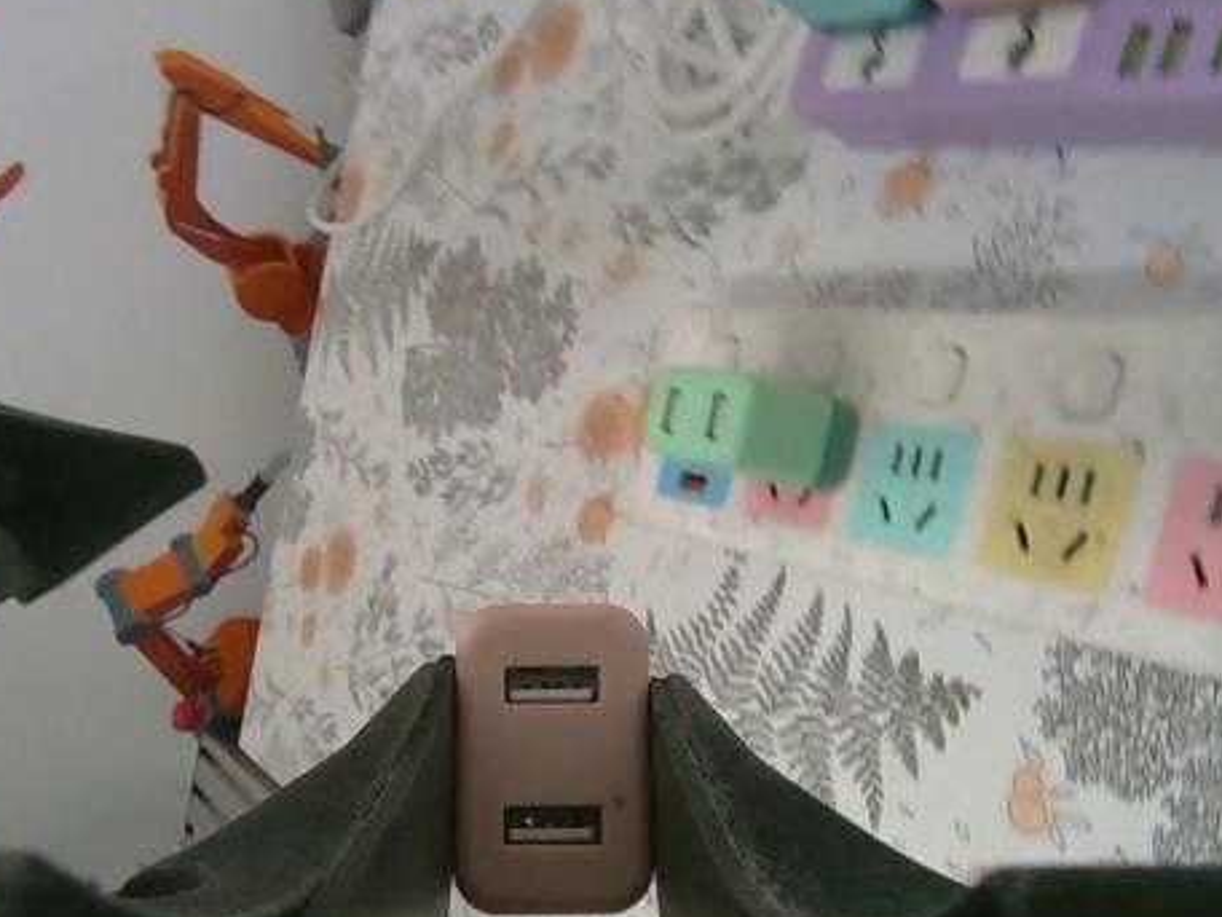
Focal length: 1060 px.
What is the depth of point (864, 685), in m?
0.33
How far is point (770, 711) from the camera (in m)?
0.35
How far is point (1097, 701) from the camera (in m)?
0.27
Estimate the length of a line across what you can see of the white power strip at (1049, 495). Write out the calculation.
Physical size ~ 7.5 cm
Endpoints: (1023, 624), (1087, 317)
Size in pixels = sqrt((1087 - 1023)**2 + (624 - 317)**2) = 314 px
